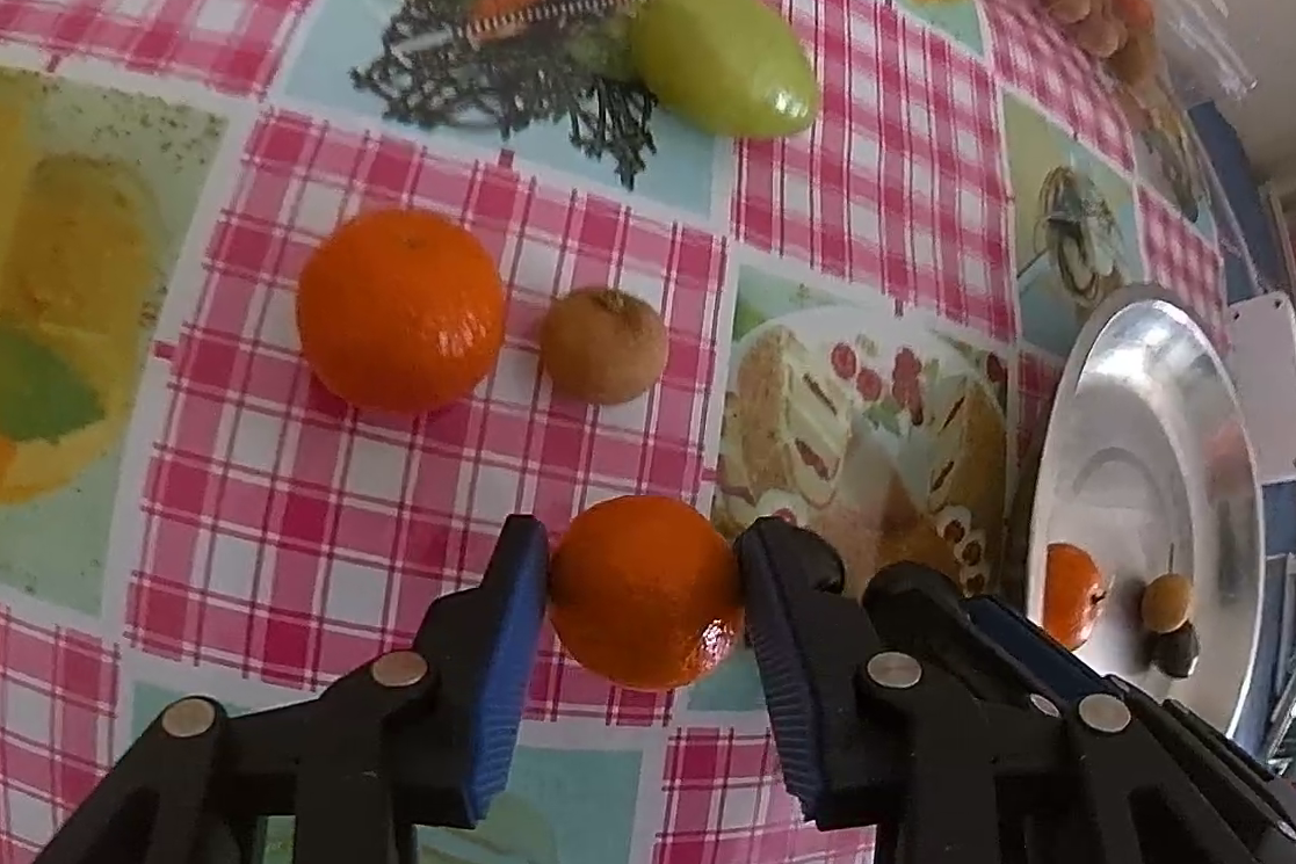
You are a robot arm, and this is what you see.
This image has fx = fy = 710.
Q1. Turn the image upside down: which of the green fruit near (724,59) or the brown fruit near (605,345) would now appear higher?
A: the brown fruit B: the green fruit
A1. A: the brown fruit

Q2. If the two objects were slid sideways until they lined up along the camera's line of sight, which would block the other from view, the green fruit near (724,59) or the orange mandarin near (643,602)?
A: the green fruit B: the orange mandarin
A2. B: the orange mandarin

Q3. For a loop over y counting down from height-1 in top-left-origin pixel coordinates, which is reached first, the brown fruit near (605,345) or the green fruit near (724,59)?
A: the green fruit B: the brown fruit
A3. B: the brown fruit

